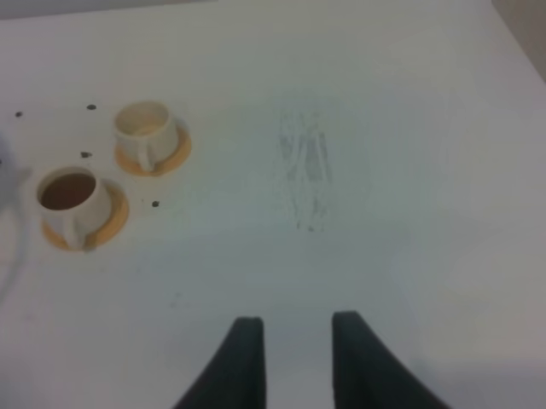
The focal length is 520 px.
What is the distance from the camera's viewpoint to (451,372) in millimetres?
325

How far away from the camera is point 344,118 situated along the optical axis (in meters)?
0.472

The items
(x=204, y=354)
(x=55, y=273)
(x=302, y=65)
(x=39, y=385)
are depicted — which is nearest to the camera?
(x=39, y=385)

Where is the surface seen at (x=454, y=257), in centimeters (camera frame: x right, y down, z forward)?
(13.0, 3.8, 37.8)

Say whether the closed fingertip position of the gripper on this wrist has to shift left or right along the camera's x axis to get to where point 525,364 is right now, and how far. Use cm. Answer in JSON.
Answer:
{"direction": "right", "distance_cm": 4.1}

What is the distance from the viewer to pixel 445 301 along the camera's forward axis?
35.7 cm

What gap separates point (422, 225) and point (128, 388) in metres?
0.320

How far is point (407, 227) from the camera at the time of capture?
396 millimetres

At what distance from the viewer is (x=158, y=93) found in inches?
19.92

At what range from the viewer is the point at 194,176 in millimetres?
433

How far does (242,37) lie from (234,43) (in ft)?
0.049

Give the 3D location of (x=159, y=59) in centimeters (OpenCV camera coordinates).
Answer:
(-11.9, -15.1, 54.0)

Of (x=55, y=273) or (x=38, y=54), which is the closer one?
(x=55, y=273)

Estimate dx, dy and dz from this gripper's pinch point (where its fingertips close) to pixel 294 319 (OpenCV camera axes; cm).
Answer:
(1.1, 4.7, 23.1)

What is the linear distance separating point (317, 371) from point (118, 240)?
0.584 feet

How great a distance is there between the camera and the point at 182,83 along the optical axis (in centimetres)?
51.2

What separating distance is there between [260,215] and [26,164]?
0.690 feet

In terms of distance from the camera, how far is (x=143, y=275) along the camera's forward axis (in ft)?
1.233

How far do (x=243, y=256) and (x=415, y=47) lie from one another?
30.0 cm

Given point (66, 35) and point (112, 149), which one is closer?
point (112, 149)

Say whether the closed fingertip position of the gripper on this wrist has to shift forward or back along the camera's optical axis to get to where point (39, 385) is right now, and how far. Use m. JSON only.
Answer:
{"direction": "back", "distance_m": 0.034}

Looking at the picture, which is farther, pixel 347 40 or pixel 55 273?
pixel 347 40

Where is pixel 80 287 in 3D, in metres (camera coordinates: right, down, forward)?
(-0.138, 0.058, 0.371)

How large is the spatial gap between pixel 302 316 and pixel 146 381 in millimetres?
108

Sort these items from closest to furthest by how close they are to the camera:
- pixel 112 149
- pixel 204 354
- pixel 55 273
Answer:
pixel 204 354, pixel 55 273, pixel 112 149

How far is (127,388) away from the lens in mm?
111

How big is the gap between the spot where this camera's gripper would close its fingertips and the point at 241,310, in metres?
0.241
